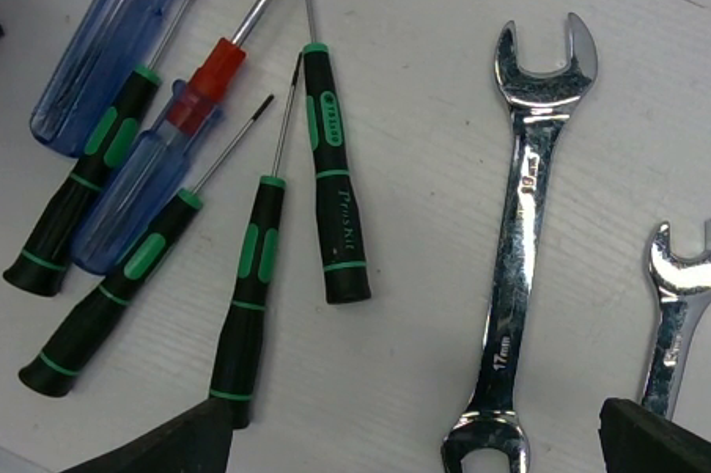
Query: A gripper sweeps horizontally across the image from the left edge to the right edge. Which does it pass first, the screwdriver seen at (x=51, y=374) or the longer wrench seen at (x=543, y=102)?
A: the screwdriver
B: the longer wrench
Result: A
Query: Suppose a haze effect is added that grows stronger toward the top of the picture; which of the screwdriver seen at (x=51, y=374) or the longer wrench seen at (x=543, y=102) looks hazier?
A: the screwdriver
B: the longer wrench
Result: B
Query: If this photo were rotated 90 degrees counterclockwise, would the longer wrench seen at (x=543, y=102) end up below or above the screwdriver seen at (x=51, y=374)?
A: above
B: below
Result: A
